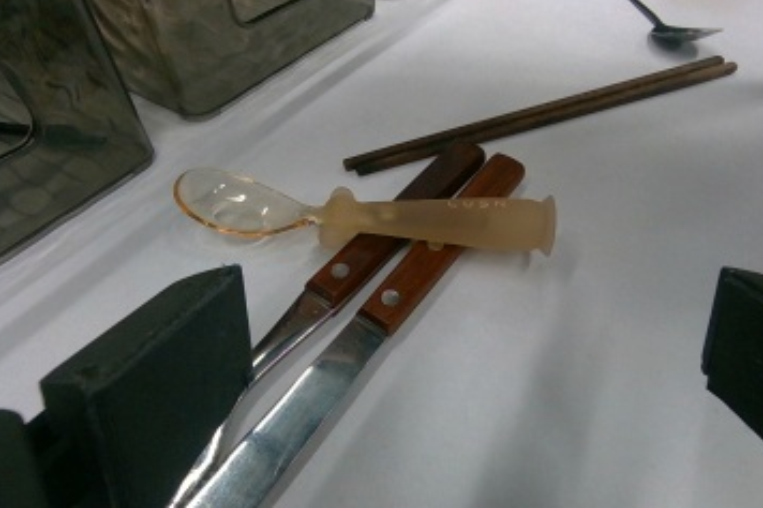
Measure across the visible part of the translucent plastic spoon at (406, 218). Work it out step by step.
Actual span ~ 12.5 cm
Opposite edges: (177, 199), (553, 231)
Span in pixels = sqrt((553 - 177)**2 + (231 - 199)**2) = 377 px
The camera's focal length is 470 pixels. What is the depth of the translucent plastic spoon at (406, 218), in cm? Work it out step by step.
Distance from the camera = focal length * actual span / span in pixels = 470 * 12.5 / 377 = 15.6 cm
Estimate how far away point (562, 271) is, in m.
0.174
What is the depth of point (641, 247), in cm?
18.4
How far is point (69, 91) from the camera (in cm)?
15.3
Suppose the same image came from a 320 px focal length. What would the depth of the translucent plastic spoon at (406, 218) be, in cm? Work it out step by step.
Distance from the camera = focal length * actual span / span in pixels = 320 * 12.5 / 377 = 10.6 cm
